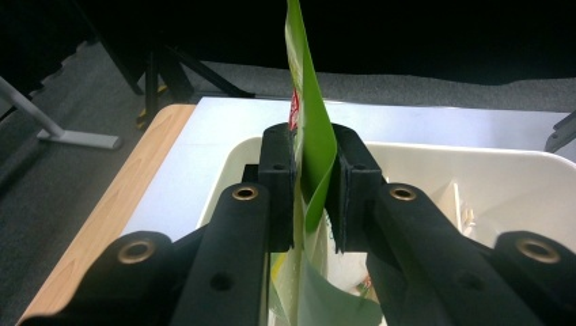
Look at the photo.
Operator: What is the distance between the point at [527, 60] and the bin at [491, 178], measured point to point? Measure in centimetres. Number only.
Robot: 133.8
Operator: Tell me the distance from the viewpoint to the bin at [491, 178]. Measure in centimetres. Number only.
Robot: 20.5
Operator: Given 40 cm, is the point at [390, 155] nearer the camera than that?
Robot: Yes
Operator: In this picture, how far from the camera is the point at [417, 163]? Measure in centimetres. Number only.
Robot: 21.1
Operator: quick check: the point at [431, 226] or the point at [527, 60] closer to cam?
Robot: point at [431, 226]
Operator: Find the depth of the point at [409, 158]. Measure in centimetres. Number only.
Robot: 20.8
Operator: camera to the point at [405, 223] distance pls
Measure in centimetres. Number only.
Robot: 6.4
